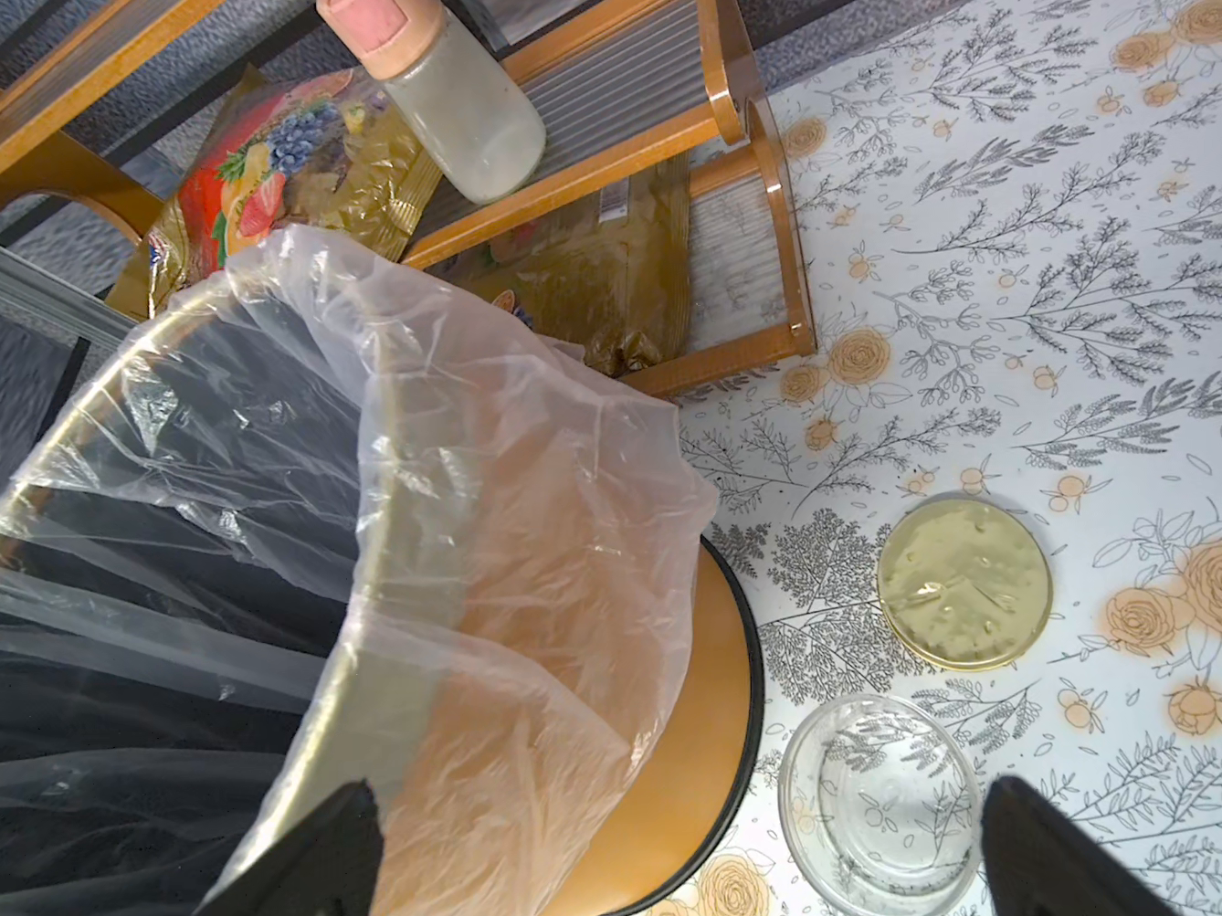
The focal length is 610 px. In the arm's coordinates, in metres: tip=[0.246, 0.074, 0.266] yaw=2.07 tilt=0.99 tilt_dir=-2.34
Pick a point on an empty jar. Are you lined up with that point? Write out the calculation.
Empty jar: at (880, 815)
Where the gripper would land if it went straight down: (894, 803)
Gap right in the image ≈ -0.007 m
Gap up in the image ≈ -0.005 m
Image right, in the arm's axes = (cos(yaw), sin(yaw)) = (cos(2.07), sin(2.07)) = (-0.479, 0.878)
Image up, in the arm's axes = (-sin(yaw), cos(yaw)) = (-0.878, -0.479)
Move = gap right · image right + gap up · image up = -0.007 · (-0.479, 0.878) + (-0.005) · (-0.878, -0.479) = (0.008, -0.004) m
Goal = tip + move = (0.246, 0.074) + (0.008, -0.004) = (0.254, 0.070) m
Distance to move = √(0.008² + (-0.004)²) = 0.009 m
Lined up (within 0.02 m)? 0.009 < 0.02, so yes
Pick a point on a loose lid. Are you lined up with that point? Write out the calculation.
Loose lid: at (963, 582)
Where the gripper would land if it went straight down: (894, 803)
Gap right in the image ≈ 0.050 m
Gap up in the image ≈ 0.097 m
Image right, in the arm's axes = (cos(yaw), sin(yaw)) = (cos(2.07), sin(2.07)) = (-0.479, 0.878)
Image up, in the arm's axes = (-sin(yaw), cos(yaw)) = (-0.878, -0.479)
Move = gap right · image right + gap up · image up = 0.050 · (-0.479, 0.878) + 0.097 · (-0.878, -0.479) = (-0.109, -0.003) m
Goal = tip + move = (0.246, 0.074) + (-0.109, -0.003) = (0.137, 0.071) m
Distance to move = √((-0.109)² + (-0.003)²) = 0.109 m
Lined up (within 0.02 m)? 0.109 ≥ 0.02, so no
